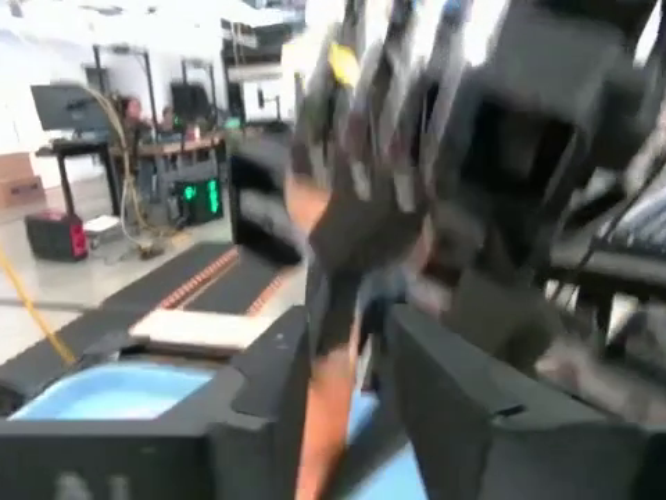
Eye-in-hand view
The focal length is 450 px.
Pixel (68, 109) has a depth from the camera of 13.0 feet.
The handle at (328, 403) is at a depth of 0.4 feet.
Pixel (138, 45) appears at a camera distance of 17.4 feet.
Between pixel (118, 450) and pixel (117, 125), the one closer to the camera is pixel (118, 450).
